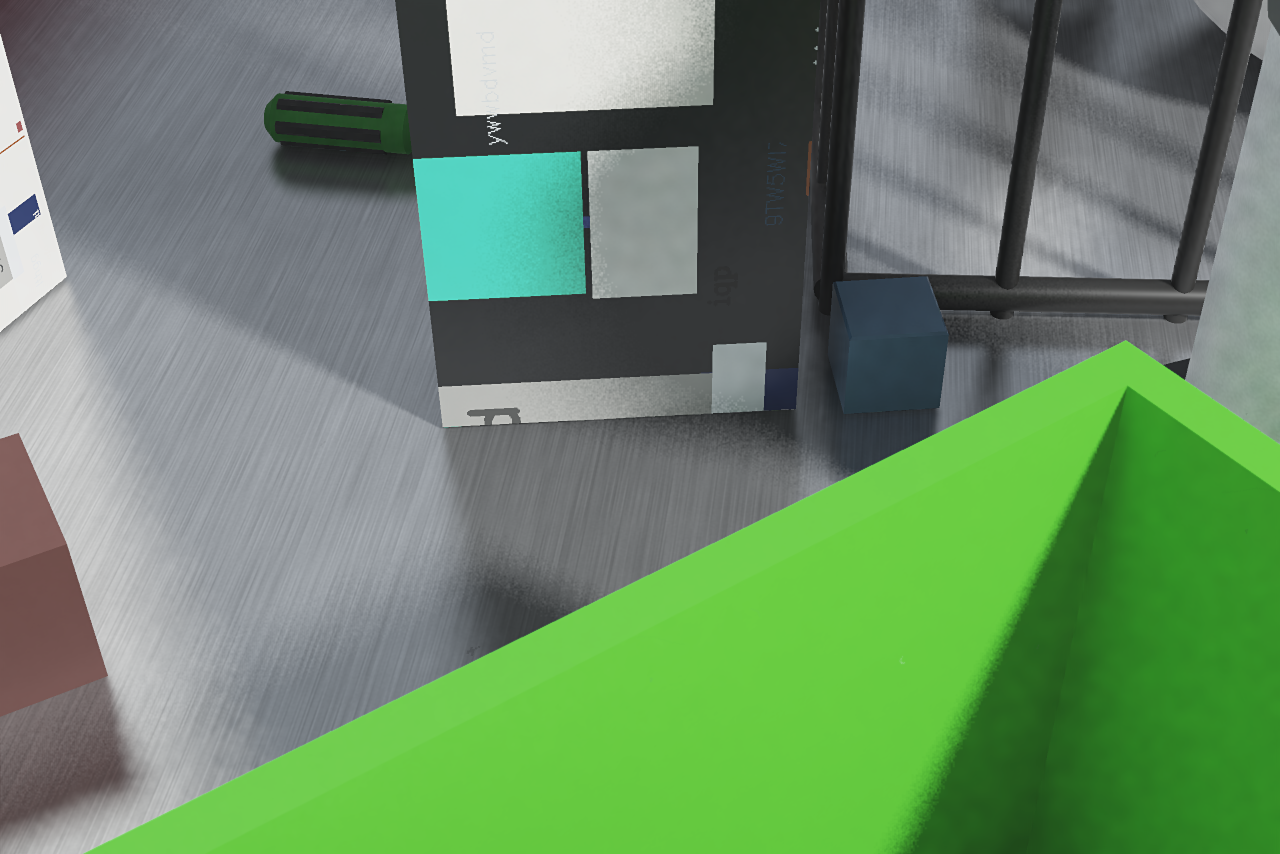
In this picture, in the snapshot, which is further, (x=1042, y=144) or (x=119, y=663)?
(x=1042, y=144)

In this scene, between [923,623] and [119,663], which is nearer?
[923,623]

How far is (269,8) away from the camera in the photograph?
2.012ft

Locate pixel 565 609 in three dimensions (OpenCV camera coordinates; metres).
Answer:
(-0.017, 0.041, 0.390)

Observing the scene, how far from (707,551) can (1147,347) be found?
263mm

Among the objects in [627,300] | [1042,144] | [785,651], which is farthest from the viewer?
[1042,144]

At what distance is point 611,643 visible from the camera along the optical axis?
0.220 m

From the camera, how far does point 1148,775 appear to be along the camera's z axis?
28.9cm

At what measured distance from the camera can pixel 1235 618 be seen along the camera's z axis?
25.7 centimetres

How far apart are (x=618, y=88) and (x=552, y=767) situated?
193 mm

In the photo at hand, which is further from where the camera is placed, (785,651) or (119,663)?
(119,663)

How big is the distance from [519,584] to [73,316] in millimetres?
164

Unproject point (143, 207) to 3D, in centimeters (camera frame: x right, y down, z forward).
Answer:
(-14.7, -6.5, 51.7)

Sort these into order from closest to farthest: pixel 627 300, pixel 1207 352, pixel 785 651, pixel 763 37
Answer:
pixel 785 651 → pixel 1207 352 → pixel 763 37 → pixel 627 300

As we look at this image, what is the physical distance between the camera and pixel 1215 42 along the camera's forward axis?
23.08 inches

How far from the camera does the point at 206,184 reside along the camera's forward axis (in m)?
0.526

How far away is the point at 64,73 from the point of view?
57.9cm

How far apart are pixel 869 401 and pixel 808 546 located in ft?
0.687

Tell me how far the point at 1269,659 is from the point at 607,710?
3.92 inches

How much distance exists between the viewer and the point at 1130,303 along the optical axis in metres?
0.463

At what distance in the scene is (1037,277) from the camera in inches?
18.35

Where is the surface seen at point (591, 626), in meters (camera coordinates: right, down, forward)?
(-0.006, 0.025, 0.222)

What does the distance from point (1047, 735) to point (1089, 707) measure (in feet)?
0.047
